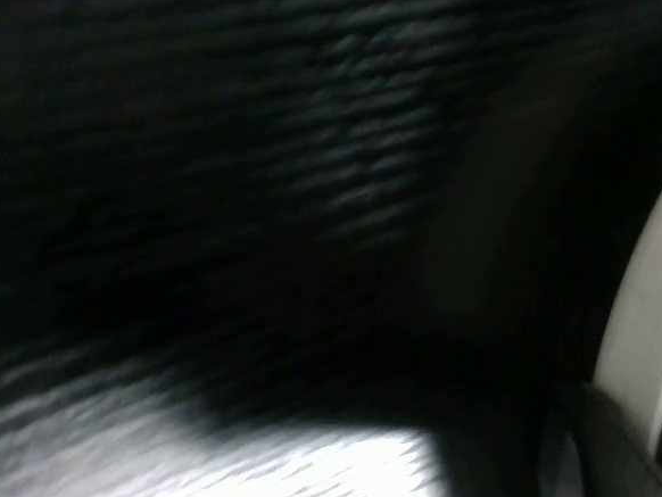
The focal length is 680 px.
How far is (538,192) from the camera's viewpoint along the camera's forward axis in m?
0.126

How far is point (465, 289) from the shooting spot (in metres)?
0.123

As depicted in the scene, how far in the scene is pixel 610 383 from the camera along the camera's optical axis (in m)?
0.103

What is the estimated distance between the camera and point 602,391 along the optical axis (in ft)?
0.342

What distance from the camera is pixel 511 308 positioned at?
0.424 feet

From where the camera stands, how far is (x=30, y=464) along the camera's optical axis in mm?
96

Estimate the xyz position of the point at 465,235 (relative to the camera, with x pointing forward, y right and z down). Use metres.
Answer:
(0.121, 0.024, -0.002)

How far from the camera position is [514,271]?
0.419 ft

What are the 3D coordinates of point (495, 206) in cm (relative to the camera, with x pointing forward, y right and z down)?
(12.3, 2.9, -0.7)

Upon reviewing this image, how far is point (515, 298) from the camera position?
0.423 feet

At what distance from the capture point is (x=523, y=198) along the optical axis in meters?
0.125

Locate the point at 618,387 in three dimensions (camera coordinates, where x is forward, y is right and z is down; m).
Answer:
(0.101, 0.042, 0.020)
